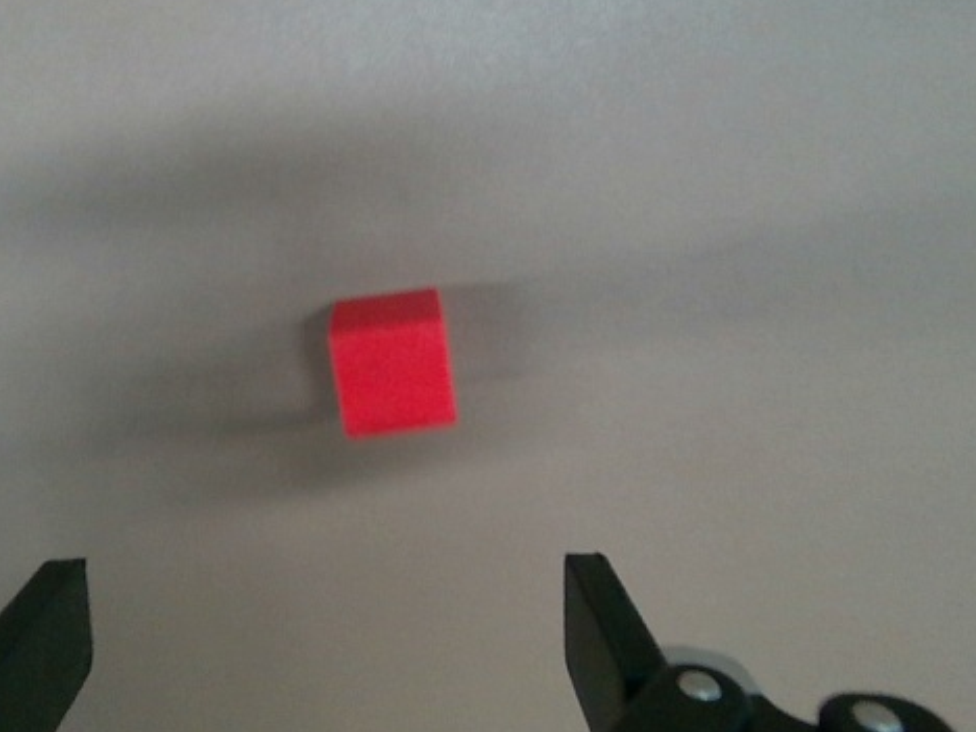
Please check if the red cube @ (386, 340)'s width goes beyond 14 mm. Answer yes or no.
yes

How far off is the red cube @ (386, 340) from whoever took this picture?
about 24.5 cm

